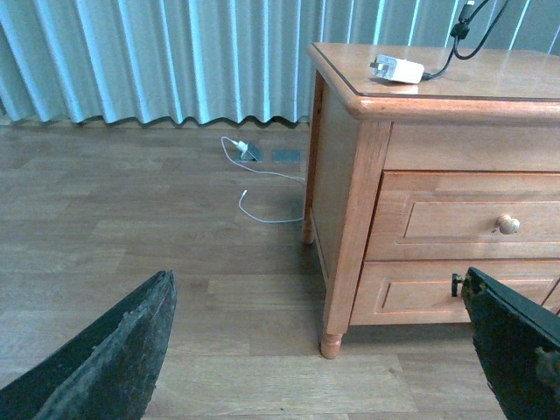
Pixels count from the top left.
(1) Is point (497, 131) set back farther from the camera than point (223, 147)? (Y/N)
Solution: N
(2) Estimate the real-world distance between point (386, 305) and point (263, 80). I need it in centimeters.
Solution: Approx. 129.9 cm
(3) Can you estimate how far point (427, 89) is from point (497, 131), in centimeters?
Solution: Approx. 9.7 cm
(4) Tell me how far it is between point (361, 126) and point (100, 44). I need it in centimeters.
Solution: Approx. 150.0 cm
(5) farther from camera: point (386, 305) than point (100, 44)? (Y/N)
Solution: N
